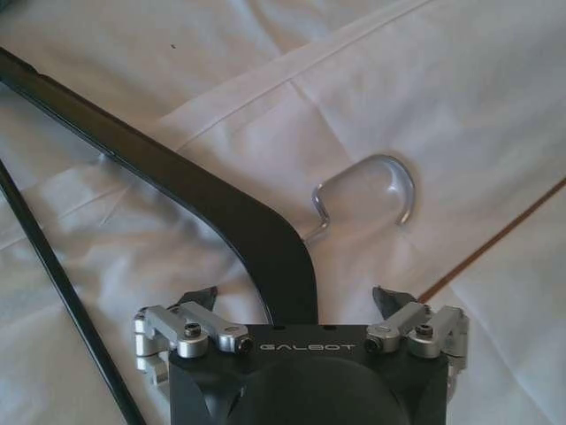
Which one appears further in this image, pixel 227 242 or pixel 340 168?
pixel 340 168

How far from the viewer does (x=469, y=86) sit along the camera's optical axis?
0.283m

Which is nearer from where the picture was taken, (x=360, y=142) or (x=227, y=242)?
(x=227, y=242)

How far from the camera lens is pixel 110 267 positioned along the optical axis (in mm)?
213

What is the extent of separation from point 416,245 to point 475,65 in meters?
0.166

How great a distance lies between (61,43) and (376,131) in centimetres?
24.6

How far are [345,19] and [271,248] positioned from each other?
0.691 feet

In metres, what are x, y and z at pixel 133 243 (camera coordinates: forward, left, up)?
(0.220, 0.092, -0.018)

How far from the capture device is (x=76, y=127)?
0.683 feet

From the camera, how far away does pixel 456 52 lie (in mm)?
288

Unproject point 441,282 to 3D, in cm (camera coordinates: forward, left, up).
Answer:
(24.1, -11.4, -4.8)

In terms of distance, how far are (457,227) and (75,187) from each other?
0.268 metres

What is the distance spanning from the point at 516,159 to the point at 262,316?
234 mm

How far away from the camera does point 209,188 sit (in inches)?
8.32

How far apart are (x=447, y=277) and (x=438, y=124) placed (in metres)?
0.120

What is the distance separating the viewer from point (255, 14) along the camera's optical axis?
0.286 metres

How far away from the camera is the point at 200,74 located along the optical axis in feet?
0.871

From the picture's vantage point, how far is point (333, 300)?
0.231 metres

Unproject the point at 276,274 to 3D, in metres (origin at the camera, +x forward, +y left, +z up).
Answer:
(0.208, 0.001, -0.036)

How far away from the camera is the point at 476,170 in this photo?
0.267 metres
